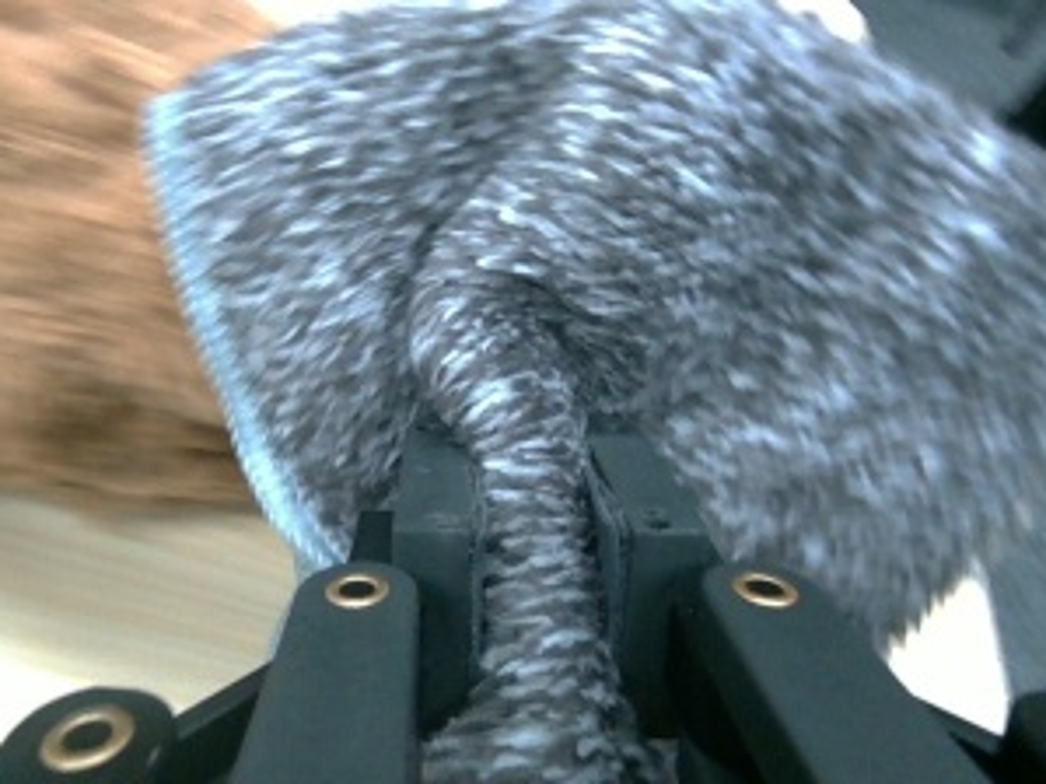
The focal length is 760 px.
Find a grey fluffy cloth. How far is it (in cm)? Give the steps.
Location: (536, 215)
Opposite edges: (282, 526), (1031, 147)
Span in the image = sqrt((1031 - 282)**2 + (526 - 147)**2) = 839 px
Actual span ~ 9.9 cm
Distance = focal length * actual span / span in the image = 760 * 9.9 / 839 = 9.0 cm
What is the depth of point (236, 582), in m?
0.19
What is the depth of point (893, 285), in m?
0.09
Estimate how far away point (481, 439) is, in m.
0.09
